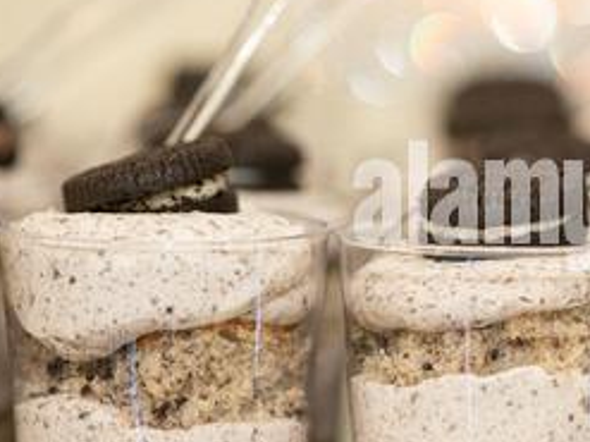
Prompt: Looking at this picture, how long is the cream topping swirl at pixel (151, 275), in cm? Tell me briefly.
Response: close to 4.6 centimetres

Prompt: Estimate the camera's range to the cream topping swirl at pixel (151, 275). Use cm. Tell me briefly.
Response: 31.0 centimetres.

